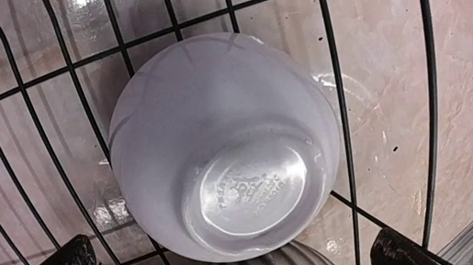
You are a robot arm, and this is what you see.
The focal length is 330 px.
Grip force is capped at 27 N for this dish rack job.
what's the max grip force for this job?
27 N

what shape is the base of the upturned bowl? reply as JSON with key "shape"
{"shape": "round"}

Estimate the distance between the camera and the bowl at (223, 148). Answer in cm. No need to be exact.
The camera is 11 cm from the bowl at (223, 148).

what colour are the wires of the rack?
Black

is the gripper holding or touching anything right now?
No, nothing

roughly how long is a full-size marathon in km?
About 42 km

